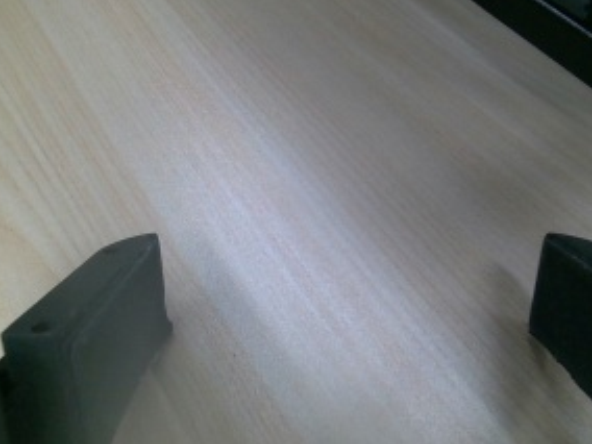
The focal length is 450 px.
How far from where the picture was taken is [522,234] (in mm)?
109

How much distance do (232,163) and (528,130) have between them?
0.271 ft

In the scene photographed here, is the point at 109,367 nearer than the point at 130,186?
Yes

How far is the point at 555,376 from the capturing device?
3.64 inches

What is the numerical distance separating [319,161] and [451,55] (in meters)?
0.058

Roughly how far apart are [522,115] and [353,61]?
0.052 m

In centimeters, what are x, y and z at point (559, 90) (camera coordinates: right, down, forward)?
(7.8, -3.9, 13.1)

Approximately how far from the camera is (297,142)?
0.126m

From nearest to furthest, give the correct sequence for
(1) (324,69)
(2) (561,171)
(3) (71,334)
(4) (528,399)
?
(3) (71,334), (4) (528,399), (2) (561,171), (1) (324,69)

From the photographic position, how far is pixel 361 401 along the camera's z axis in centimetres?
9.2

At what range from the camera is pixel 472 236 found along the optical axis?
110 mm

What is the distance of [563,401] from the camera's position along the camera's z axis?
0.090 metres

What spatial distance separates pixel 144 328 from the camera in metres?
0.078

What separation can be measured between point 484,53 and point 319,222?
80 millimetres

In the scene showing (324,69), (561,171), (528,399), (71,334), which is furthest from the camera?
(324,69)

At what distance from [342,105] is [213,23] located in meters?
0.056

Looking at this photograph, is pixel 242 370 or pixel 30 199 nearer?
pixel 242 370

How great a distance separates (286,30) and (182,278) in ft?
0.296

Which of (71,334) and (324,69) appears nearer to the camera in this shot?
(71,334)

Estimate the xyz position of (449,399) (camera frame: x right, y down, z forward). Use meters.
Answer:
(0.032, 0.036, 0.091)

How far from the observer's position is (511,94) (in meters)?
0.132

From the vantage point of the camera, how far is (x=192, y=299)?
0.343 feet

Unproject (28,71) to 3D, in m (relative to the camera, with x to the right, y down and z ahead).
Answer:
(-0.084, -0.047, 0.144)
